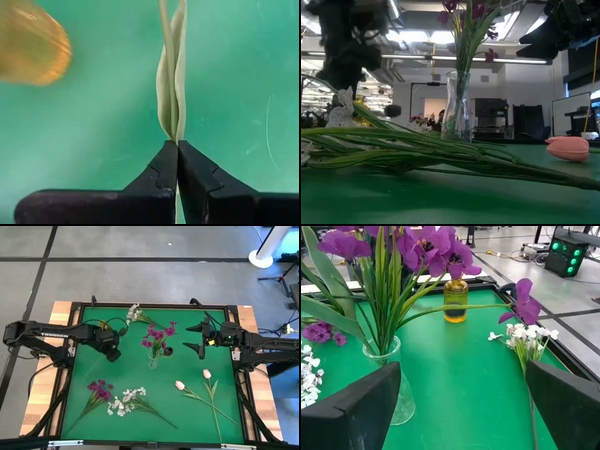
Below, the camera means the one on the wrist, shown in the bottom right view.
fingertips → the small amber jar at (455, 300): 431 millimeters
